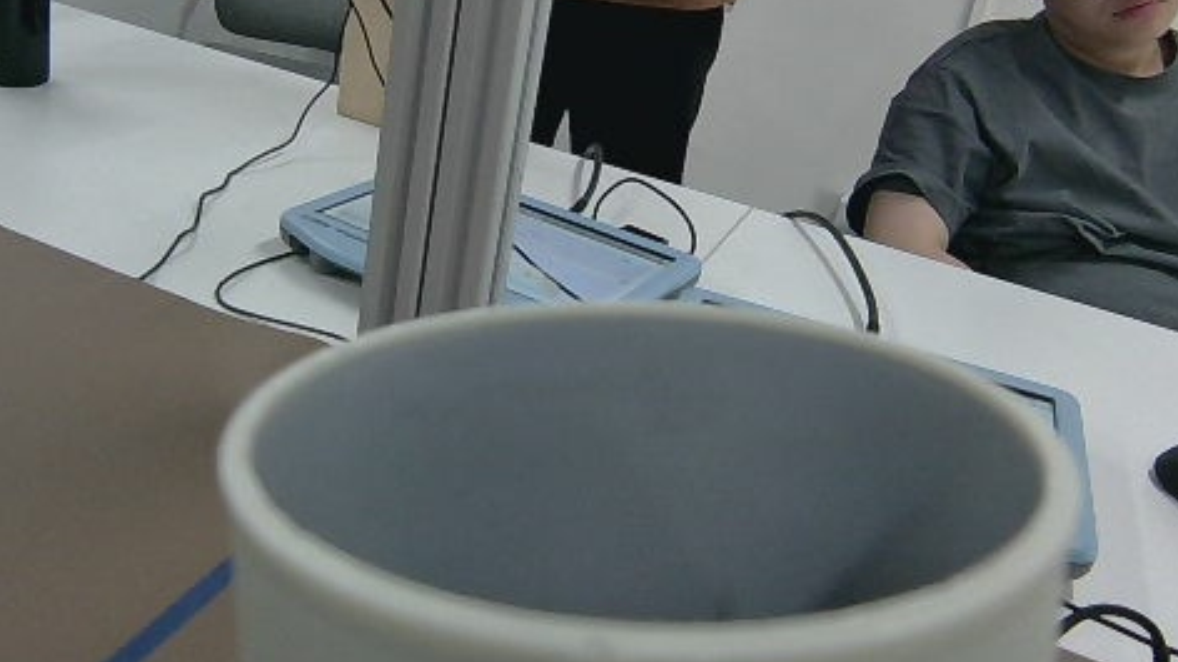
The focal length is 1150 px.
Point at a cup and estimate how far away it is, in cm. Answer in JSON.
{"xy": [645, 555], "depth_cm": 15.6}
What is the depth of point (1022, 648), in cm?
9.9
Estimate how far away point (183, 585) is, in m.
0.44
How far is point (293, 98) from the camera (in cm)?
132.8
